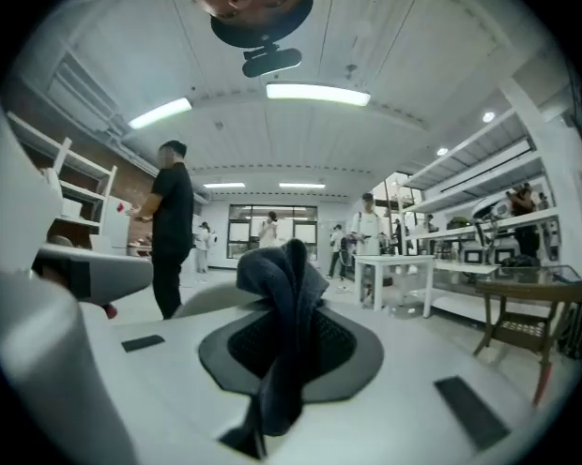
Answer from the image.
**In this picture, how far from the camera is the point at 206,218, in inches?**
190.8 in

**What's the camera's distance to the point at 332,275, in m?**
4.213 m

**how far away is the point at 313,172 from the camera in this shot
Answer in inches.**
136.8 in

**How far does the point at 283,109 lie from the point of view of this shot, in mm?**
1747 mm

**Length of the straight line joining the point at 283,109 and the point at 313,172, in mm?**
1906 mm

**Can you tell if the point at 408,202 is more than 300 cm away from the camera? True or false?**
true

